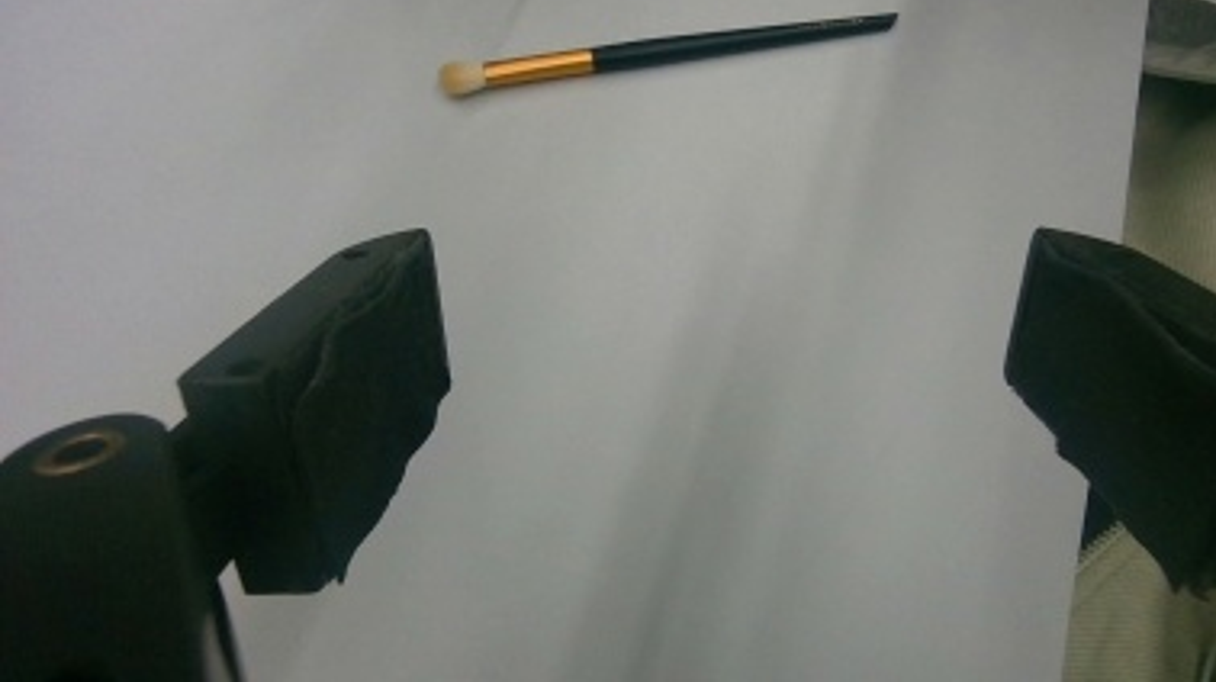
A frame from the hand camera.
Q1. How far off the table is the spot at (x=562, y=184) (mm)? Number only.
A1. 0

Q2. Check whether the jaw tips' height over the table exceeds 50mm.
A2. yes

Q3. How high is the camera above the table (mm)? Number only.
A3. 194

